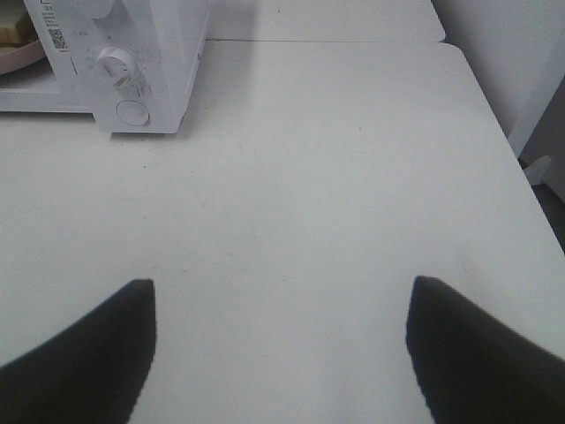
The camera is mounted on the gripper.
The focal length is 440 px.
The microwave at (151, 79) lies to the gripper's left.
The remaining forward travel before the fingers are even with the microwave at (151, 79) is 15.1 inches.
